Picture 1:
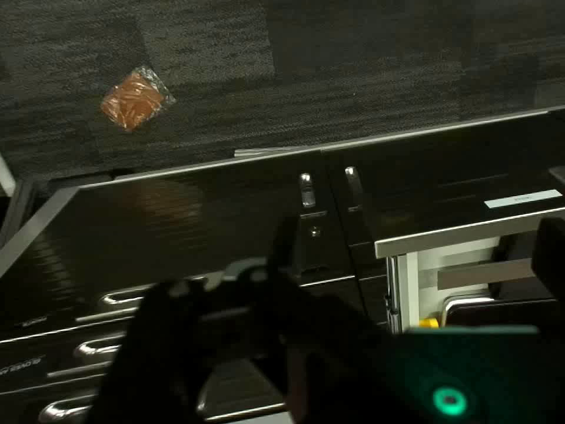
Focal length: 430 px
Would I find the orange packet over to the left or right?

left

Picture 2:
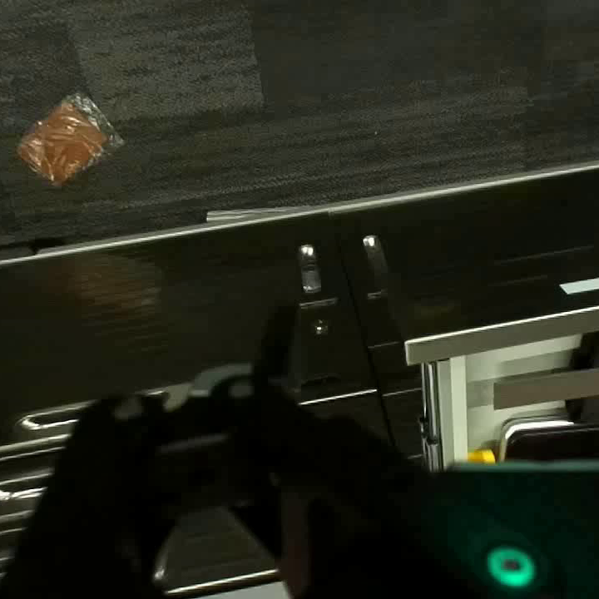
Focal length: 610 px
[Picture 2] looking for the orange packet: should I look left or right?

left

